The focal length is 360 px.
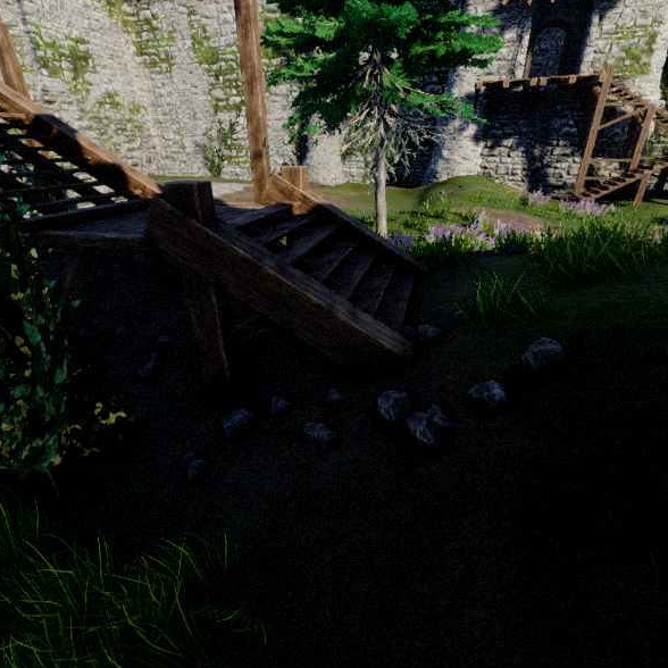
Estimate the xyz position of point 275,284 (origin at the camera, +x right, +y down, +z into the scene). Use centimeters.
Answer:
(-61, -52, 375)

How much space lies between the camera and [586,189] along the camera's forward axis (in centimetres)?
2148

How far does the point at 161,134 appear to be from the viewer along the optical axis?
30851mm

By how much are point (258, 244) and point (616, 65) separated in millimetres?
25841

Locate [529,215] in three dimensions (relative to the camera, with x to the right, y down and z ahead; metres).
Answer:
(7.77, -4.74, 14.46)

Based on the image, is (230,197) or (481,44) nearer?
(481,44)

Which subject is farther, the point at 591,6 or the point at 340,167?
the point at 340,167

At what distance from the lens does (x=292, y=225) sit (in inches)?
212

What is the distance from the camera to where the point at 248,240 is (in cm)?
394

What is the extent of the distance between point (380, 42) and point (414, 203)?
43.2ft

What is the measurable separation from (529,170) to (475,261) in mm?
20866

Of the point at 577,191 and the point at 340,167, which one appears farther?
the point at 340,167

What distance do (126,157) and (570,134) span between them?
30.9 m

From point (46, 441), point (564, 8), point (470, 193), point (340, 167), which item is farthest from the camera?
point (340, 167)

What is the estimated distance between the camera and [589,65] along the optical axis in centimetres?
1947

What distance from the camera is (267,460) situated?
3.31 m

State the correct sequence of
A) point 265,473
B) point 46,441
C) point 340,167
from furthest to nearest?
point 340,167 → point 46,441 → point 265,473

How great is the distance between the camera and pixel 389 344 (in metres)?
3.75

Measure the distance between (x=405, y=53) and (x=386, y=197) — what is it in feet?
54.9

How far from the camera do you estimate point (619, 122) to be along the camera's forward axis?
20079 millimetres

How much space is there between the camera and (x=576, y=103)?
807 inches

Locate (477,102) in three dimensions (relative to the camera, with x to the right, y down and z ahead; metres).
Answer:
(8.57, -13.87, 21.63)

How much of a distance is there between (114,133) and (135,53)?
23.2 feet
